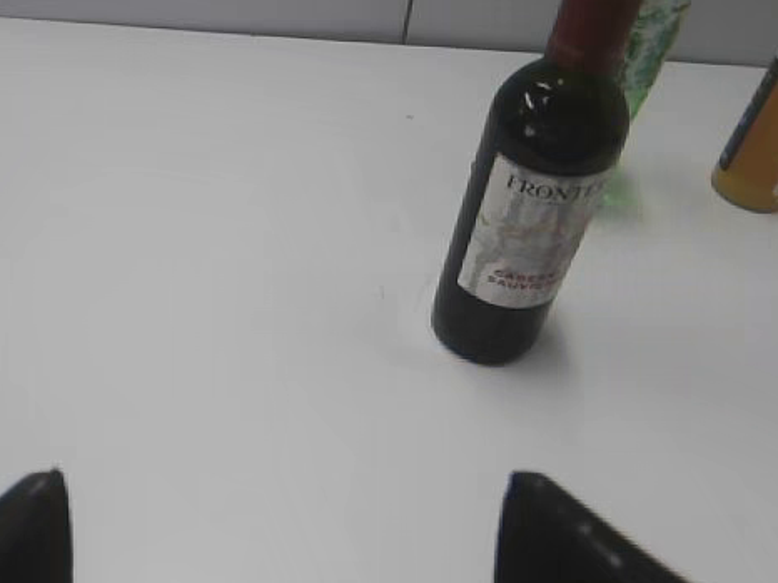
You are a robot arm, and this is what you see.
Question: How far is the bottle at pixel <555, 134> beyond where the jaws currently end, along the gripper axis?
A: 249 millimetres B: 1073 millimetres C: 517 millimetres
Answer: A

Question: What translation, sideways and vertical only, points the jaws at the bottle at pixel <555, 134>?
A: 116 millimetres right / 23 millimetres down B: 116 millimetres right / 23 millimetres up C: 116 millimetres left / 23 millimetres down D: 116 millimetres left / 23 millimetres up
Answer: B

